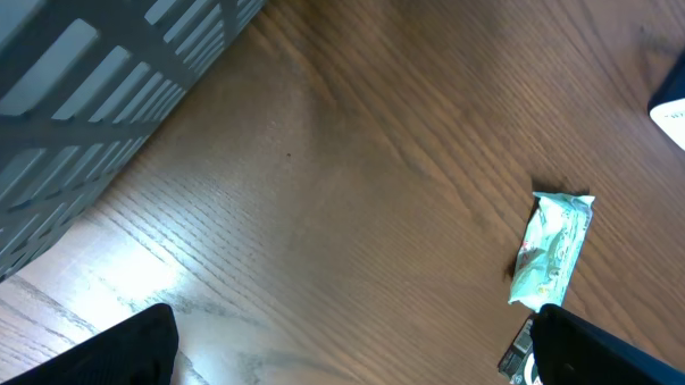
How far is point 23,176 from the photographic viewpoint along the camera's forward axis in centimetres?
12.9

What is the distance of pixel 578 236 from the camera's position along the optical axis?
331 millimetres

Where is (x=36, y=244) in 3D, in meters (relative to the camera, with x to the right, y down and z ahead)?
(-0.182, 0.031, 0.221)

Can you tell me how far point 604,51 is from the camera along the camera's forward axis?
0.349 meters

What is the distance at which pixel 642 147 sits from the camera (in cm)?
37.1

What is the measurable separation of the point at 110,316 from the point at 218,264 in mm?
88

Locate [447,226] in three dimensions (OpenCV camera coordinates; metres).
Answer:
(0.095, 0.031, 0.334)

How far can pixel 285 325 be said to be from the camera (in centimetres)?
31.2

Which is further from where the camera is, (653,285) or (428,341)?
(653,285)

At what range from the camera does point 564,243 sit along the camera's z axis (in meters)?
0.327

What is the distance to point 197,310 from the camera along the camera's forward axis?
11.64 inches

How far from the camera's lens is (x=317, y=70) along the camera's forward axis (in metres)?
0.295

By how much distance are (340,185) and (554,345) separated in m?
0.238

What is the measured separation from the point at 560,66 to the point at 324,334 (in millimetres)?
329

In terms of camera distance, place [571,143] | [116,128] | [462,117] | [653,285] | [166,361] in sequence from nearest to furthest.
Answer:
[166,361], [116,128], [462,117], [571,143], [653,285]

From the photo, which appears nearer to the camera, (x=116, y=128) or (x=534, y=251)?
(x=116, y=128)

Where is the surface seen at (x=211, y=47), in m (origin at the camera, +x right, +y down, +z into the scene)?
(-0.081, -0.090, 0.230)

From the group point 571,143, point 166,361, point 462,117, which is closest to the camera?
point 166,361

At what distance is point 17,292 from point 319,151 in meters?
0.242

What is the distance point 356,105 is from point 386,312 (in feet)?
0.606

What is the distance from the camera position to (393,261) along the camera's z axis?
12.85 inches

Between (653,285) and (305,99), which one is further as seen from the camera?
(653,285)

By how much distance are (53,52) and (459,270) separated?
1.069 ft
